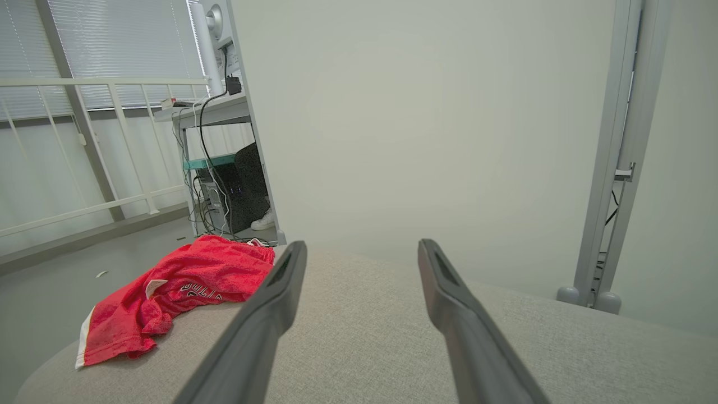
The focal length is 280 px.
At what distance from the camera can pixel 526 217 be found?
56.7 cm

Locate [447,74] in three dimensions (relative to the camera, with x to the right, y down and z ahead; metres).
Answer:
(0.184, -0.308, 0.566)

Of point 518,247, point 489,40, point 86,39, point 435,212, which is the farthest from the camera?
point 86,39

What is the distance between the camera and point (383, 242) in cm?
80.5

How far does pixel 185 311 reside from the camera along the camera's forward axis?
0.401 meters

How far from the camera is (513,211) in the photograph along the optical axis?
0.578m

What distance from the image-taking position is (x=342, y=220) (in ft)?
2.858

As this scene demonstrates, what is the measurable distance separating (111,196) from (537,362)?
2330 mm

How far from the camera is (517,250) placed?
1.961 ft

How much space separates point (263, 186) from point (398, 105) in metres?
1.274

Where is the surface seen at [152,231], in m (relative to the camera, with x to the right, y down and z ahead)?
(-1.406, 0.055, 1.847)

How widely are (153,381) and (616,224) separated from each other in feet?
2.418

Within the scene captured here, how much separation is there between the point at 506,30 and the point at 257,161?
1396 millimetres

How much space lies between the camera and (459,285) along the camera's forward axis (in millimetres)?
83

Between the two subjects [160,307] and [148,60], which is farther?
[148,60]

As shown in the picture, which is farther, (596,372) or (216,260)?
(216,260)

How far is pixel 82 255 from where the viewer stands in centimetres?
156.2

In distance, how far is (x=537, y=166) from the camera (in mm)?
528

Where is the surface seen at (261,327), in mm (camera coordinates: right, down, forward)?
(-26, 27, 71)

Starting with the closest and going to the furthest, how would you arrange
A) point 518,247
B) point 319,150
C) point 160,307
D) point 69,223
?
point 160,307 → point 518,247 → point 319,150 → point 69,223

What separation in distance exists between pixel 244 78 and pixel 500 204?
868 mm

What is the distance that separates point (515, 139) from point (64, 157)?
229.7 centimetres

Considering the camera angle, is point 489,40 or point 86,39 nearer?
point 489,40
